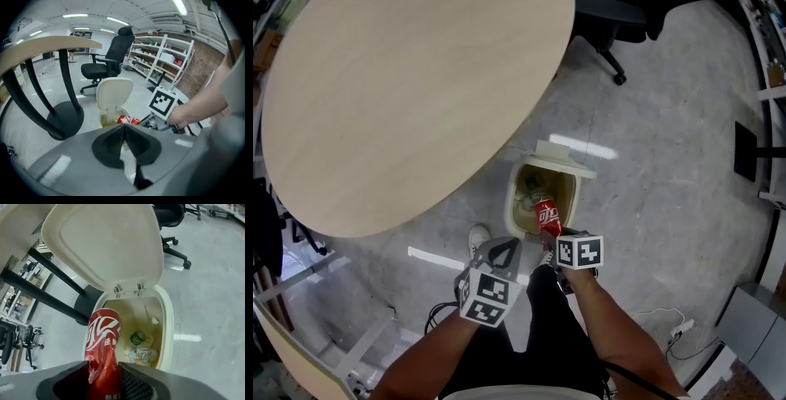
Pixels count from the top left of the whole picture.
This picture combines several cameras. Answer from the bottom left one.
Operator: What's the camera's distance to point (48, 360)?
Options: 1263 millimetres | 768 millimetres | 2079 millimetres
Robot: 768 millimetres
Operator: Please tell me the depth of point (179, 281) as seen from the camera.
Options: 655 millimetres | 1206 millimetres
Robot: 655 millimetres
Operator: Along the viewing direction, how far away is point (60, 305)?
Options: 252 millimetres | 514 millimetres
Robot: 514 millimetres
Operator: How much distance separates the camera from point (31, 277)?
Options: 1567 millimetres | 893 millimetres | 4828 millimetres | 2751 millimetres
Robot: 1567 millimetres
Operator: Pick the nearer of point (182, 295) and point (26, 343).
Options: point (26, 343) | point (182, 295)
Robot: point (182, 295)
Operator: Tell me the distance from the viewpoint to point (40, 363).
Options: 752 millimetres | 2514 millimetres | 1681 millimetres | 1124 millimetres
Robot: 752 millimetres
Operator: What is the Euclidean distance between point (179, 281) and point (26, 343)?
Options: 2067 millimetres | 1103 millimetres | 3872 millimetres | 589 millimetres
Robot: 2067 millimetres
